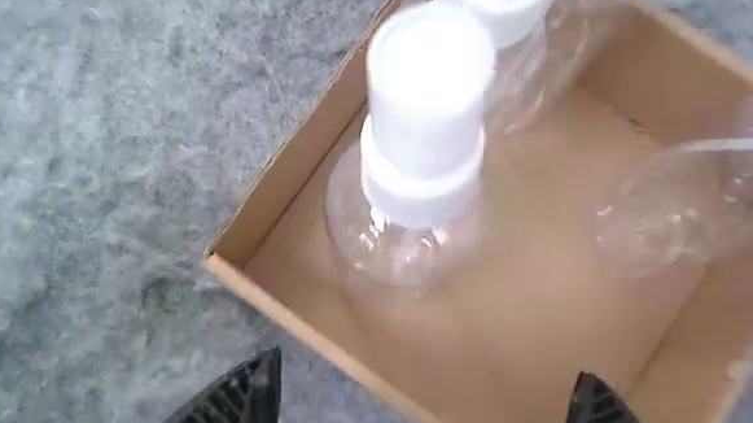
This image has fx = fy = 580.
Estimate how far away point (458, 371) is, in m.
0.22
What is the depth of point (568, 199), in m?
0.24
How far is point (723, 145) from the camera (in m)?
0.16
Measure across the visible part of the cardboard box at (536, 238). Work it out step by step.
Real size: about 15.8 cm
Endpoints: (409, 417), (688, 26)
Size in pixels = sqrt((688 - 409)^2 + (417 - 26)^2) = 480 px
